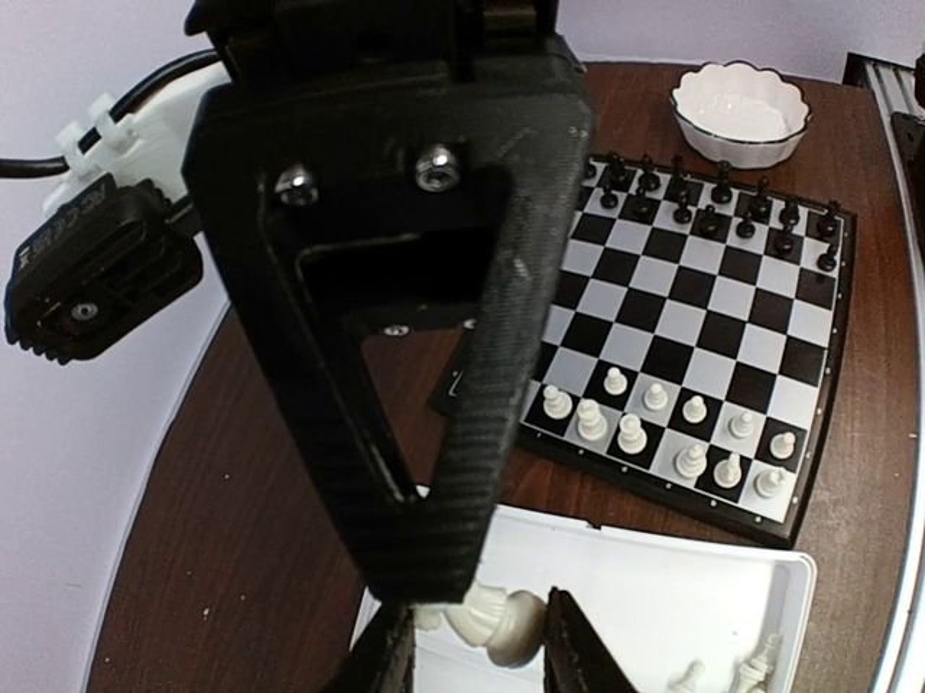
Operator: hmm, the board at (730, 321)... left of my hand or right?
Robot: right
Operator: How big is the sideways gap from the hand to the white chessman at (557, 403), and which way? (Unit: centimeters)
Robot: right 5.1 cm
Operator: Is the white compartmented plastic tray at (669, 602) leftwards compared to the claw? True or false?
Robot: false
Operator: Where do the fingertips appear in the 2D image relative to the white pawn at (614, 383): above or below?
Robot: below
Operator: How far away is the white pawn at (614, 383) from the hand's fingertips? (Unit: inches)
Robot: roughly 9.9 in
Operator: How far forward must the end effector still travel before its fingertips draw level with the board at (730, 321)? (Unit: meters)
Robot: roughly 0.240 m
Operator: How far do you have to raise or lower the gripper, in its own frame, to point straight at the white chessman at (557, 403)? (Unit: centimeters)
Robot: down 7.1 cm
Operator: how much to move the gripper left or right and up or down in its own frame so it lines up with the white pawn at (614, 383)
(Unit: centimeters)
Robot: right 9.1 cm, down 6.0 cm
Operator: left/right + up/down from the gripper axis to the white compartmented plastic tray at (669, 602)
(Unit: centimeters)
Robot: right 12.0 cm, down 16.2 cm
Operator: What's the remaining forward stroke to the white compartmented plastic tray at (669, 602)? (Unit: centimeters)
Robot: roughly 11.8 cm
